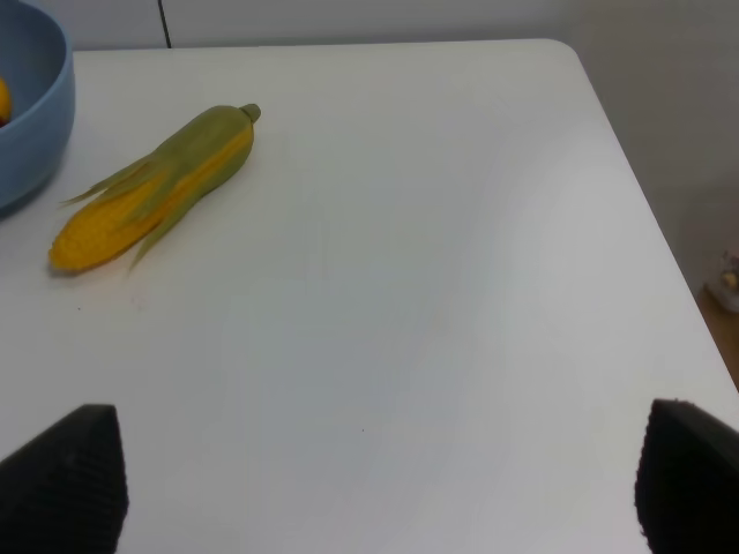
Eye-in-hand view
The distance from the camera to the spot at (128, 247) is 50 centimetres.
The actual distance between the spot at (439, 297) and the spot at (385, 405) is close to 9 centimetres.
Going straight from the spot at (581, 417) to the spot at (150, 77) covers 46 centimetres.
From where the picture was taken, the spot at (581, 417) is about 42 centimetres away.
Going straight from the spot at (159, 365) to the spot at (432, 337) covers 17 centimetres.
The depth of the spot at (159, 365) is 44 centimetres.
